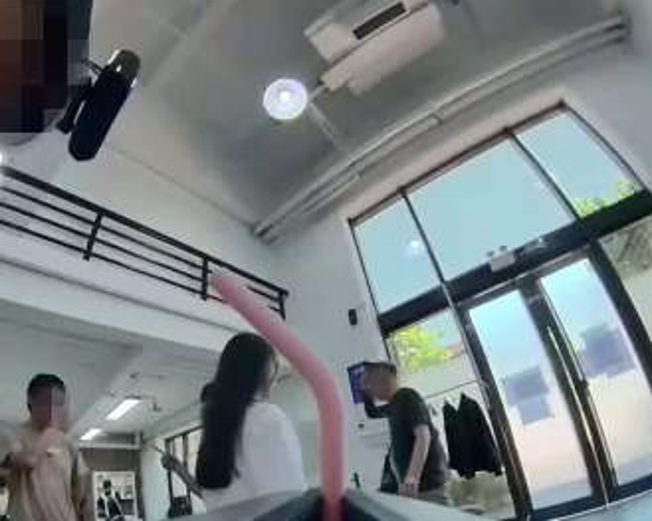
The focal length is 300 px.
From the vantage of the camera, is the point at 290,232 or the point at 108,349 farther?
the point at 290,232

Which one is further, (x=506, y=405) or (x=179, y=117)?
(x=179, y=117)

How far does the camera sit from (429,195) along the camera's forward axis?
4.14 metres

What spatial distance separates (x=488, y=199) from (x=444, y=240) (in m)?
0.78

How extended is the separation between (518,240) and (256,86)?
4.02 metres

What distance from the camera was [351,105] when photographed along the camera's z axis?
454.7 centimetres

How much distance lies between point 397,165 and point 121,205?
350.8cm

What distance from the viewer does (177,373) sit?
3496 millimetres

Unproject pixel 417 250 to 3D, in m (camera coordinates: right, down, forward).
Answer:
(1.167, -0.153, 3.822)

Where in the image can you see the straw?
(324, 409)

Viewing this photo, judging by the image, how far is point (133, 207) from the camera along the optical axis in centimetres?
334.4

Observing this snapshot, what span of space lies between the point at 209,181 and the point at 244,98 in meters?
1.33

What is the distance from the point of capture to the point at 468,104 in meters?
3.67

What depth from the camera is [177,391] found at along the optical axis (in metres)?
4.00

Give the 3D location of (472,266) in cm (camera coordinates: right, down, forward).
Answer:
(168.9, 1.4, 329.3)

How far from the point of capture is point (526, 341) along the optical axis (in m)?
2.61

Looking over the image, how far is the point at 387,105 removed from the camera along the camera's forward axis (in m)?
4.62

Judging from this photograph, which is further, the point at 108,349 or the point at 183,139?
the point at 183,139
